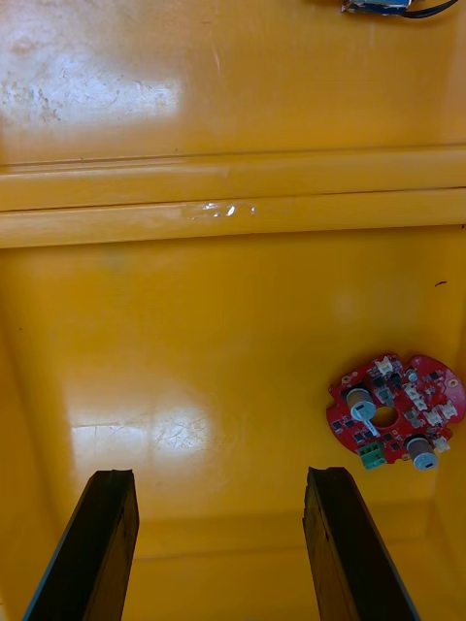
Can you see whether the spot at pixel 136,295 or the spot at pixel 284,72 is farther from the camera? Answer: The spot at pixel 136,295
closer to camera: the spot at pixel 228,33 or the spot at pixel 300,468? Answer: The spot at pixel 228,33
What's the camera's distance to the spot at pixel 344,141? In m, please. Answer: 0.214m
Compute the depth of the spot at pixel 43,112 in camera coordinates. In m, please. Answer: 0.205m
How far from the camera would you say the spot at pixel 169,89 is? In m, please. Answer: 0.203m
